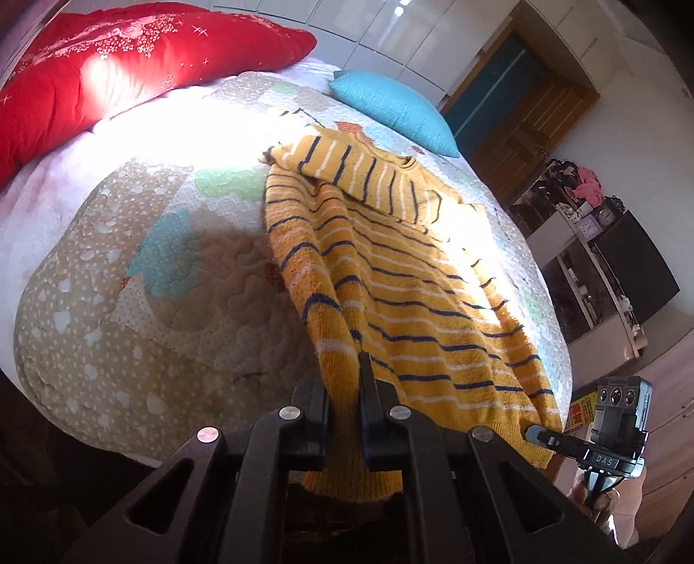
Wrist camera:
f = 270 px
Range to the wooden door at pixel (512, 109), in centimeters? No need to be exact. It's 232 cm away.
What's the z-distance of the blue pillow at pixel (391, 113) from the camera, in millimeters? Maybe 612 mm.
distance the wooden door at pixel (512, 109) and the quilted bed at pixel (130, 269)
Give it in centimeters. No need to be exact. Roughly 393 cm in a straight line.
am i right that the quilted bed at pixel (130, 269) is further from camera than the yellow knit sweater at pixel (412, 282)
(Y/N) N
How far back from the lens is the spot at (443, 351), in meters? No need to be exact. It's roughly 0.23 m from the lens.
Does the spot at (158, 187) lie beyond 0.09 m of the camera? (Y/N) Y
